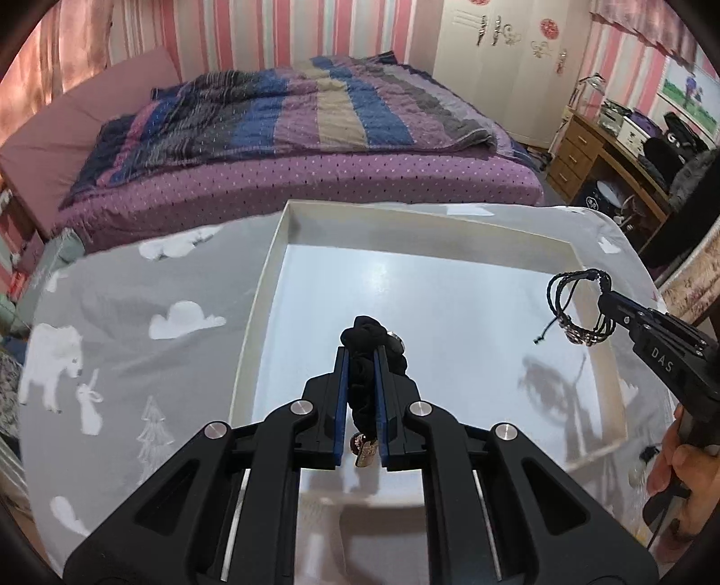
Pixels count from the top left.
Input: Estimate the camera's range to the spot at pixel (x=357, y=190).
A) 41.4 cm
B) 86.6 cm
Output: B)
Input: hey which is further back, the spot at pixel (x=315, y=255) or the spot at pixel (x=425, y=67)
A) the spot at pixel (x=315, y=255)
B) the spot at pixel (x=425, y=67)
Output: B)
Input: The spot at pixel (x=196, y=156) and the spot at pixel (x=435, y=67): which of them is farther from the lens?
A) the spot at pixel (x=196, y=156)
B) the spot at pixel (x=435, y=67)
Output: B)
